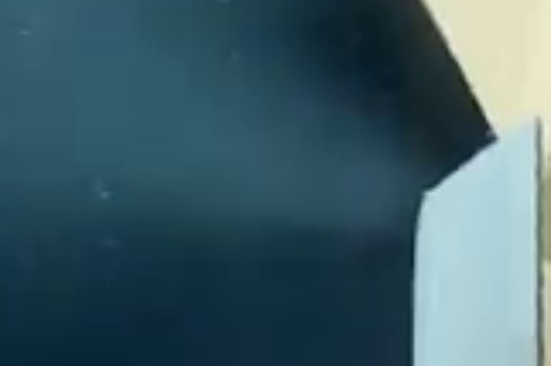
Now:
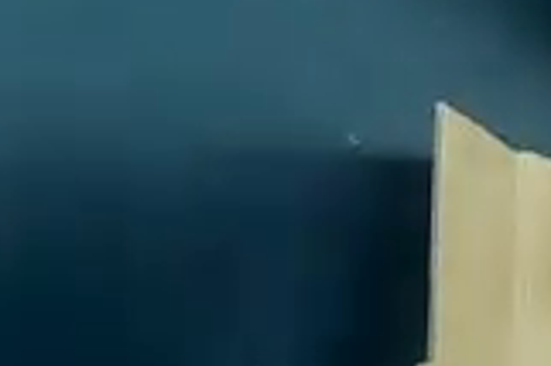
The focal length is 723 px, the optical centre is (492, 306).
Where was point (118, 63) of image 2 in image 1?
out of view
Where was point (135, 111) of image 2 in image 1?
out of view
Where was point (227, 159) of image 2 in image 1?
out of view
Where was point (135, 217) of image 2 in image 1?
out of view
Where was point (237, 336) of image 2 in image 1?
out of view
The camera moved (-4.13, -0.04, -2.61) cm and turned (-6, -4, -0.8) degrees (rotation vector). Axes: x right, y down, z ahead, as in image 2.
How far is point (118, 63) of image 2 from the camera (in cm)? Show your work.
Match in image 1: out of view, so can't triangulate
Estimated depth ≈ 14.9 cm
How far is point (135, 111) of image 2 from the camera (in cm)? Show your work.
Match in image 1: out of view, so can't triangulate
Estimated depth ≈ 15.0 cm
